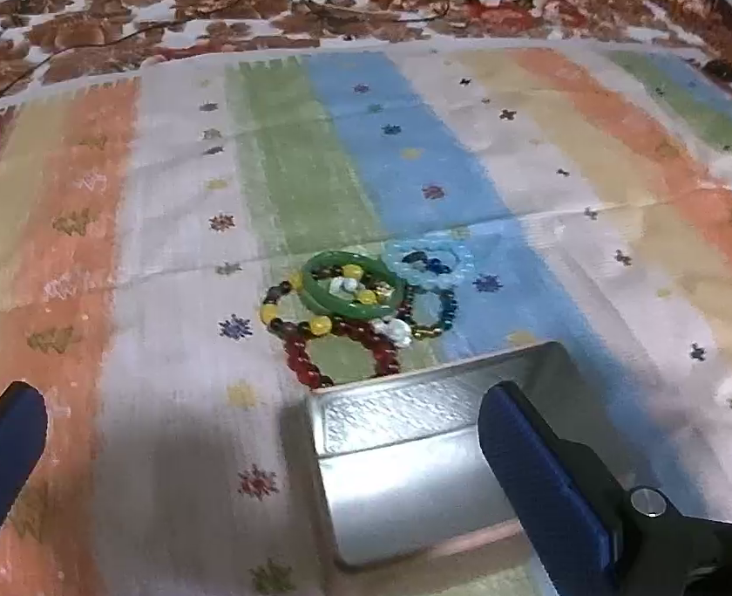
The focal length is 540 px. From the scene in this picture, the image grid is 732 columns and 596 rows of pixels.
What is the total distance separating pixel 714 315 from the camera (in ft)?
1.25

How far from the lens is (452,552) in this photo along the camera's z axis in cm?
20.3

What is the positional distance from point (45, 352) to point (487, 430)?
32.3cm

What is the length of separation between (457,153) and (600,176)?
156mm

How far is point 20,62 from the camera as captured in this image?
68.3 cm

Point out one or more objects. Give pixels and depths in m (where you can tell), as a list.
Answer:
- green bangle (344, 286)
- open metal tin (427, 476): 0.290 m
- striped cloth (78, 276): 0.379 m

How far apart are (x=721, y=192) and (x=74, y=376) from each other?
65.1 cm

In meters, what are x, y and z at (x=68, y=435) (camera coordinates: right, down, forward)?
(-0.174, 0.088, 0.280)

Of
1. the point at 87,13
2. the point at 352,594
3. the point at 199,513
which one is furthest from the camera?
the point at 87,13

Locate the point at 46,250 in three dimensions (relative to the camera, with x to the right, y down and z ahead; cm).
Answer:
(-27.1, -3.6, 39.8)

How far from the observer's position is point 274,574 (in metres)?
0.24

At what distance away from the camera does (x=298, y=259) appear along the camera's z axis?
410mm

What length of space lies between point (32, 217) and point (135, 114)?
0.678 feet

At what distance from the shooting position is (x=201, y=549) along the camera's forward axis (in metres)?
0.25

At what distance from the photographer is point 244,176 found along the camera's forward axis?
1.584 ft

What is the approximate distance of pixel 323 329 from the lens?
1.173ft

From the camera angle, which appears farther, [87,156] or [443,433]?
[87,156]

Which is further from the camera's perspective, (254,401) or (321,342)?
(321,342)
